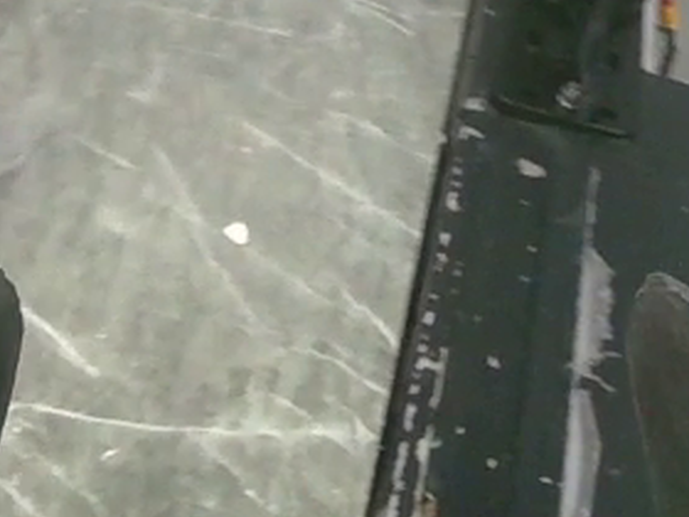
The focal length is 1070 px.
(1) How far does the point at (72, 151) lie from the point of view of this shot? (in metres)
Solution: roughly 0.437m
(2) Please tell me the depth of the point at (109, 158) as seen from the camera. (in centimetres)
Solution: roughly 43.8cm
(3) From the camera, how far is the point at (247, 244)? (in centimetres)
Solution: roughly 42.4cm
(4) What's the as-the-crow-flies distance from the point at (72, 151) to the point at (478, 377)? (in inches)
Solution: roughly 7.4in
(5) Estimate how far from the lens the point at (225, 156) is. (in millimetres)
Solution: roughly 447mm
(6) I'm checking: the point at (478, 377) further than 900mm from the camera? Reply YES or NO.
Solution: NO
